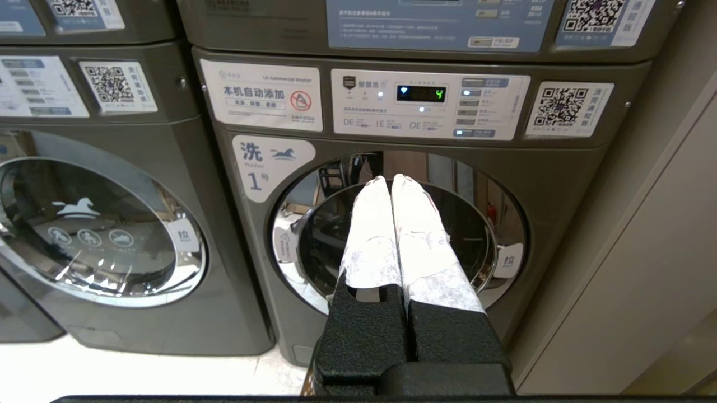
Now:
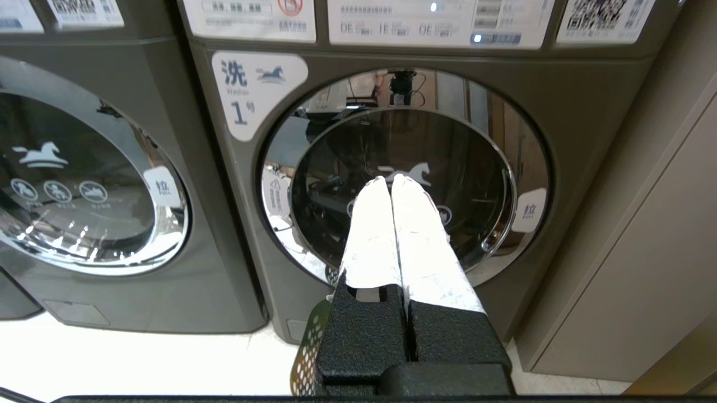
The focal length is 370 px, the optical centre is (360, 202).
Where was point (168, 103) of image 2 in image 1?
[192, 169]
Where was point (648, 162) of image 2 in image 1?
[610, 223]
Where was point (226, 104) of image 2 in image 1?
[243, 174]
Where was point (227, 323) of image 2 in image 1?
[237, 347]
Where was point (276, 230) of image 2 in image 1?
[285, 273]
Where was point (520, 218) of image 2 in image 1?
[501, 267]
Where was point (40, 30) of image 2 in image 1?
[86, 115]
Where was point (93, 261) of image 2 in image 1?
[121, 295]
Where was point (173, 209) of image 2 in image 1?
[193, 253]
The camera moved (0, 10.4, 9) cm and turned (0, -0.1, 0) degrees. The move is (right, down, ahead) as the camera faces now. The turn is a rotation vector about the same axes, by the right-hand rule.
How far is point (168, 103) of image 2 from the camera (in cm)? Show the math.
Match in image 1: (192, 169)
Lens distortion: small
Without the rotation = (192, 169) rotated by (0, 0.1, 0) degrees = (193, 169)
Parallax in y = 169 - 103 = 66 px
Pixels from centre = 169 - 202 = -33 px
Depth = (focal length · move down - pixels from centre · move ahead) / parallax = (370 · 10.4 - (-33) · 9) / 66 = (3848 - (-297)) / 66 = 4145 / 66 = 62.8 cm
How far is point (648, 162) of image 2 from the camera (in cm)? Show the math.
Match in image 1: (610, 223)
Lens distortion: small
Without the rotation = (610, 223) rotated by (0, 0.1, 0) degrees = (611, 223)
Parallax in y = 223 - 162 = 61 px
Pixels from centre = 223 - 202 = 21 px
Depth = (focal length · move down - pixels from centre · move ahead) / parallax = (370 · 10.4 - 21 · 9) / 61 = (3848 - 189) / 61 = 3659 / 61 = 60.0 cm
